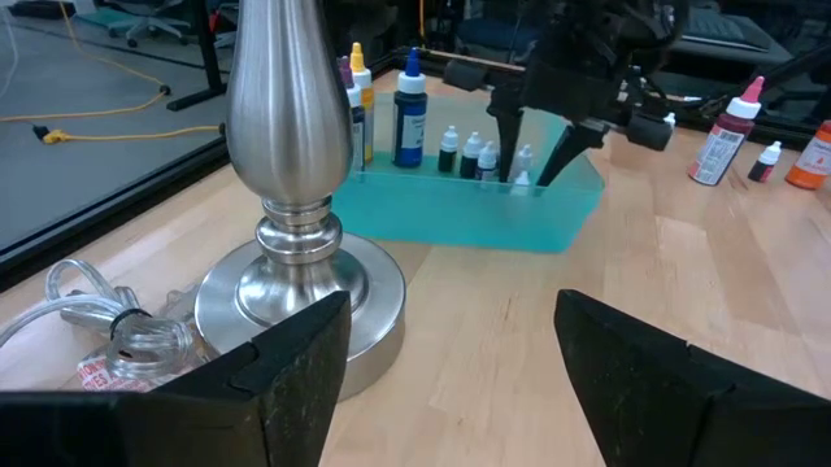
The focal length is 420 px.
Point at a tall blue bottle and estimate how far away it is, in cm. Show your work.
Pixel: (410, 95)
Edge pixels: (410, 51), (410, 166)
Apparent size = 166 − 51 = 115 px
Real size ≈ 11.6 cm
Distance = focal length × real size / apparent size = 420 × 11.6 / 115 = 42.4 cm
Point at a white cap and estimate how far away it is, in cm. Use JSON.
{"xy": [769, 157], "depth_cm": 50.2}
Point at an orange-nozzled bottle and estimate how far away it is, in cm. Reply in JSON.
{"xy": [809, 173], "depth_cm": 50.6}
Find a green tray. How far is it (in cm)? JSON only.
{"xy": [410, 205], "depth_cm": 33.4}
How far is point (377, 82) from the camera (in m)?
0.693
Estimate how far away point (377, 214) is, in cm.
34.5
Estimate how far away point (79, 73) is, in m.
2.901
